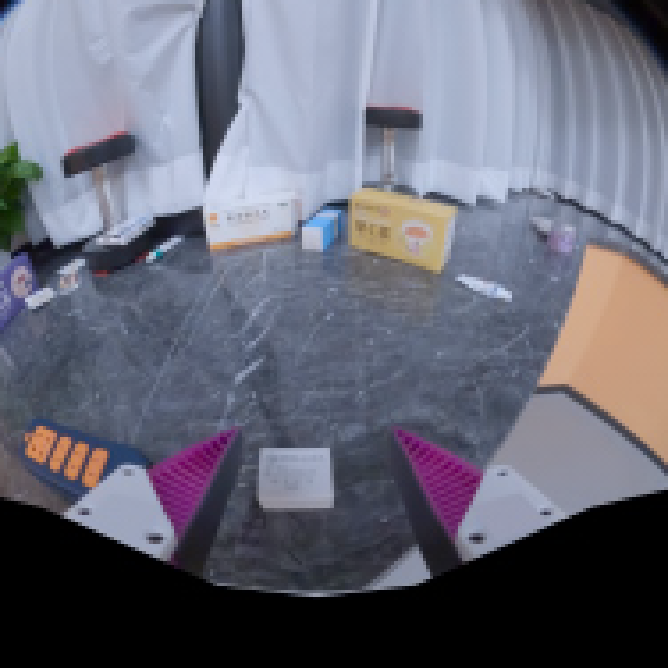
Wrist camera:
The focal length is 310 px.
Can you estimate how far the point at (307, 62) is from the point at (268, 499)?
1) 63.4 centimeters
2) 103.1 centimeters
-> 1
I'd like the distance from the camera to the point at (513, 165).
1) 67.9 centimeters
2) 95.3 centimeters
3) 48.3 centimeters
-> 2
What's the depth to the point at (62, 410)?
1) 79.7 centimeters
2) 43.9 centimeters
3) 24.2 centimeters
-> 3
